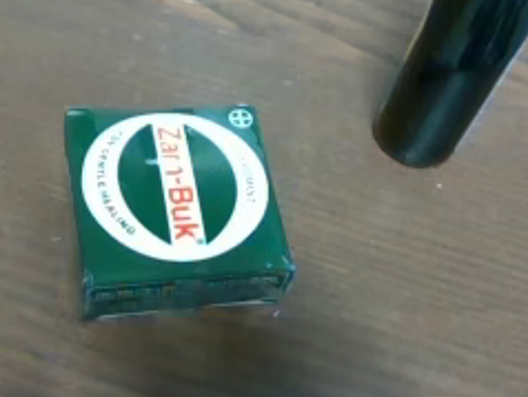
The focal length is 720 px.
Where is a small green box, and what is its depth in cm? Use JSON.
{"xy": [180, 238], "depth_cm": 20.6}
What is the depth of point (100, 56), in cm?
27.7
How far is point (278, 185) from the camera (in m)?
0.257
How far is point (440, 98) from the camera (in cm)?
24.6
